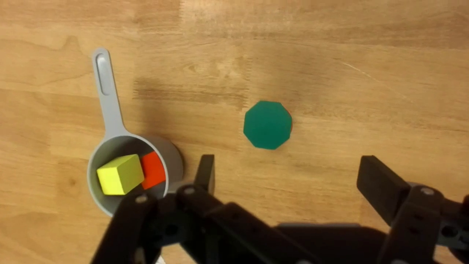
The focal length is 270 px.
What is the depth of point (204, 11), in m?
0.294
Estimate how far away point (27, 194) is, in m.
0.354
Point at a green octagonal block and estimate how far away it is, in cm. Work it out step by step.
Position in the image: (267, 125)
Opposite edges: (244, 122), (291, 127)
Span in the image = sqrt((291 - 244)**2 + (127 - 122)**2) = 47 px
Actual span ~ 3.7 cm
Depth = focal length * actual span / span in the image = 270 * 3.7 / 47 = 21.3 cm
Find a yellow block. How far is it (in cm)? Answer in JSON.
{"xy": [121, 176], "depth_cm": 25.9}
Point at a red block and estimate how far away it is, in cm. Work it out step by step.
Position in the image: (154, 170)
Opposite edges: (144, 155), (156, 185)
Span in the image = sqrt((156 - 144)**2 + (185 - 155)**2) = 32 px
Actual span ~ 3.3 cm
Depth = focal length * actual span / span in the image = 270 * 3.3 / 32 = 27.8 cm
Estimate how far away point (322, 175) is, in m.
0.283
